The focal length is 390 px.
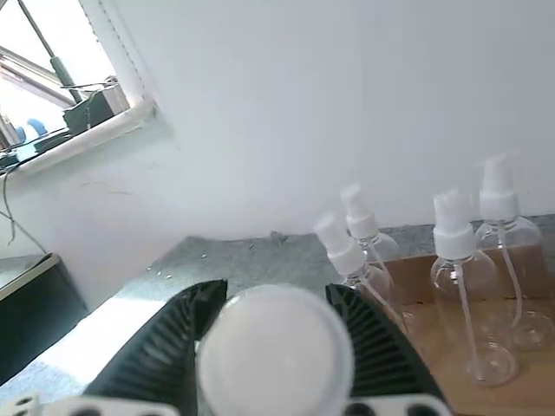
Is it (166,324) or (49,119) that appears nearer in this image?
(166,324)

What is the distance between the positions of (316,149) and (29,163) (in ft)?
2.73

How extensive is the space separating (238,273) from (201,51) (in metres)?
0.37

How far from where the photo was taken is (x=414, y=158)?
56.1 centimetres

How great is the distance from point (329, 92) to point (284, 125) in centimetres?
9.1

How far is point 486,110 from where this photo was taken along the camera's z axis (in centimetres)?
48.7

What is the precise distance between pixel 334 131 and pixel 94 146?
578 millimetres

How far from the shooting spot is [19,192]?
3.745 ft

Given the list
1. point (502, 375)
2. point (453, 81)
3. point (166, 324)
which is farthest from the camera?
point (453, 81)

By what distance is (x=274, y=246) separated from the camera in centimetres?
70.9

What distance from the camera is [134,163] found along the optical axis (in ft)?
2.72

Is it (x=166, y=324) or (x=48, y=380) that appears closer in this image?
(x=166, y=324)

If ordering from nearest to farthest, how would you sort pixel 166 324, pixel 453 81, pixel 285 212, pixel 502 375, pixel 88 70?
pixel 166 324
pixel 502 375
pixel 453 81
pixel 285 212
pixel 88 70

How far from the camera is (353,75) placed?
534mm

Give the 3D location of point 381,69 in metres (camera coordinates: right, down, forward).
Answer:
(0.127, -0.185, 0.519)

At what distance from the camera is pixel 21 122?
49.91 inches

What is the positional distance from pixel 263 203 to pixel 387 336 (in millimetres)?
629

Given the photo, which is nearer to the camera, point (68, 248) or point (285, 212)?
point (285, 212)

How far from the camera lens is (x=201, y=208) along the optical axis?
806 millimetres

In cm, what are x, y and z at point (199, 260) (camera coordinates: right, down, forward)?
(-16.9, 10.2, 77.5)

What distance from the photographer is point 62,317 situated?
129.5cm

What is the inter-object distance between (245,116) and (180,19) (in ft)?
0.58

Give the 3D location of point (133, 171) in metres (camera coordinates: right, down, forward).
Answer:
(-0.329, -0.082, 0.846)
